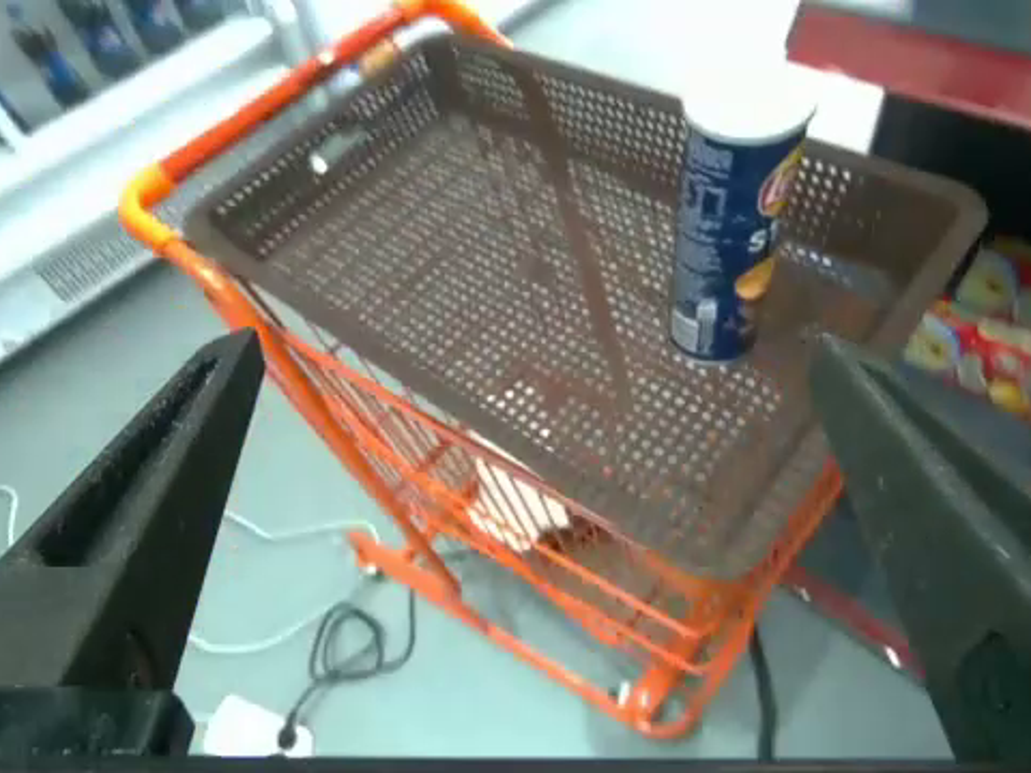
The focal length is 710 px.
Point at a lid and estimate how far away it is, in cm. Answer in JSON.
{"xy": [748, 99], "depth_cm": 39.4}
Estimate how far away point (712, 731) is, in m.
1.003
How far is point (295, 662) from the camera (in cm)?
111.3
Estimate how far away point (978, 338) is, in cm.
73.1
